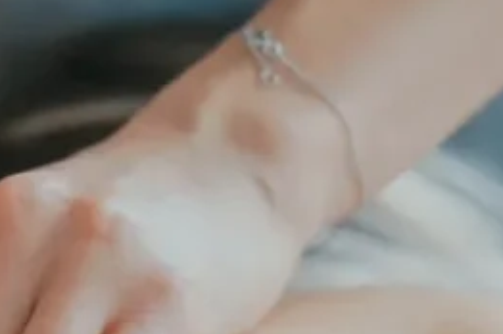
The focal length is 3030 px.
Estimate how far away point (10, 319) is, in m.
0.767
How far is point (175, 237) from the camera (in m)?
0.774
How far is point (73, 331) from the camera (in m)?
0.754
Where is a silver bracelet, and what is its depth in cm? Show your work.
Location: (287, 68)
Opposite edges: (248, 22), (367, 196)
Apparent span = sqrt((367 - 248)**2 + (196 - 22)**2) = 211 px
True span ~ 5.8 cm
Distance from the camera = focal length * true span / apparent span = 3030 * 5.8 / 211 = 83.3 cm
